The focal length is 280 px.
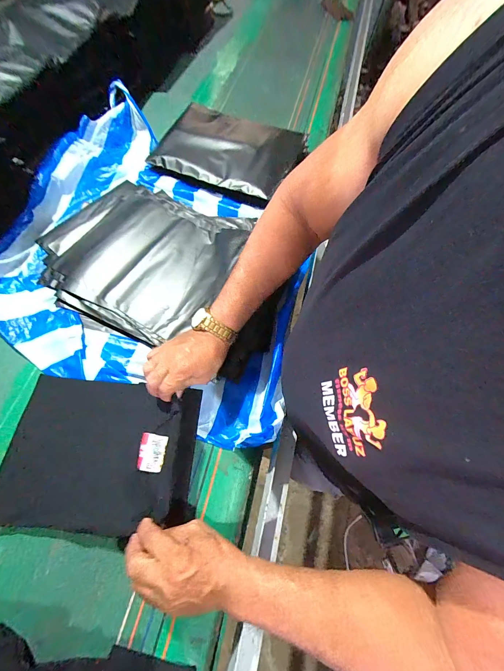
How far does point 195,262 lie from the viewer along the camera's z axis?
0.594 metres

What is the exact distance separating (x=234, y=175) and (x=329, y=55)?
90.3 centimetres

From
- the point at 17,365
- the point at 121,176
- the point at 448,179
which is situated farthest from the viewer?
the point at 121,176

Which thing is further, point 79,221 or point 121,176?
point 121,176

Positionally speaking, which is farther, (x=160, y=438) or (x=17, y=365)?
(x=17, y=365)

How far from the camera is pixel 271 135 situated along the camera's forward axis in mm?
722

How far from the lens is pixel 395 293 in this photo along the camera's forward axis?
0.211 metres

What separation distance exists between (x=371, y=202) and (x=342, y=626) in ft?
1.294

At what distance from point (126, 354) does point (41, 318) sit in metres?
0.177

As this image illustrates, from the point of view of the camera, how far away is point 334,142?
0.313 meters

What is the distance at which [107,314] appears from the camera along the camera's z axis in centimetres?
52.4

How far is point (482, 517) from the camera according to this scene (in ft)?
0.530

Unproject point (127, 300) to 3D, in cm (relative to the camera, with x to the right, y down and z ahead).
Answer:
(-23.5, -6.6, 52.8)

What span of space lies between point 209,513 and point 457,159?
0.489m

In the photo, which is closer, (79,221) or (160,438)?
(160,438)

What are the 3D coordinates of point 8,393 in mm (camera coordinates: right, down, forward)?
(-416, 101, 473)

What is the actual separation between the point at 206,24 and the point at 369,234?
1.449 m

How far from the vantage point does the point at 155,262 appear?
0.574m

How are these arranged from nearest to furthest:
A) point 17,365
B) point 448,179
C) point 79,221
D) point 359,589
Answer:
point 448,179 < point 359,589 < point 17,365 < point 79,221

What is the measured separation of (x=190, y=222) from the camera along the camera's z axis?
633 mm

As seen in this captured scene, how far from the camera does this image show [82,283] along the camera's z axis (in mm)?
538

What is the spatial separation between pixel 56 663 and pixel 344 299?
0.552 metres

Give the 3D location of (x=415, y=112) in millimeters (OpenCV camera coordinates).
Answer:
(111, -151, 196)
